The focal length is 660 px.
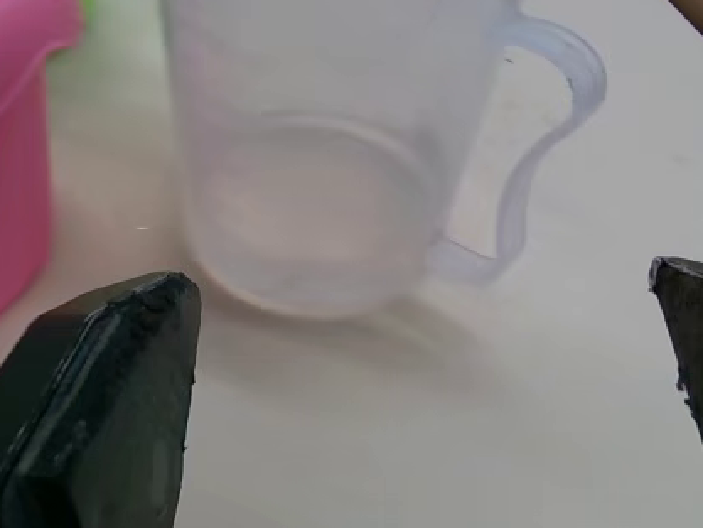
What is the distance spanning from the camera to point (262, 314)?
0.189 m

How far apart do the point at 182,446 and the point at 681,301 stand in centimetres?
7.2

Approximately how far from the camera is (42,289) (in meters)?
0.177

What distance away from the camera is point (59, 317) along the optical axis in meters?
0.072

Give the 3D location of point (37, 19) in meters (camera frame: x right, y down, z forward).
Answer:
(-0.061, -0.048, 0.126)

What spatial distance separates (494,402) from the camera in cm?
17.9

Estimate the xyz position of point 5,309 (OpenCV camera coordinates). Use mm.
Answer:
(-89, 12, 171)

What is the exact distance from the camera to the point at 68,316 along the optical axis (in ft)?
0.237

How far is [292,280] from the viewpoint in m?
0.184

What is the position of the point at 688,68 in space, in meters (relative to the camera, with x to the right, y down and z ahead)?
(0.183, -0.106, 0.343)

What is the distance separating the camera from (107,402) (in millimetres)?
65

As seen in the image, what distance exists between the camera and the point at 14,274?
0.548ft

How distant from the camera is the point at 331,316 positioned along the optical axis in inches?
7.53

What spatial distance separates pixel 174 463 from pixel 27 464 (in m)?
0.030

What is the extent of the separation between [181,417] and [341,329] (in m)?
0.103
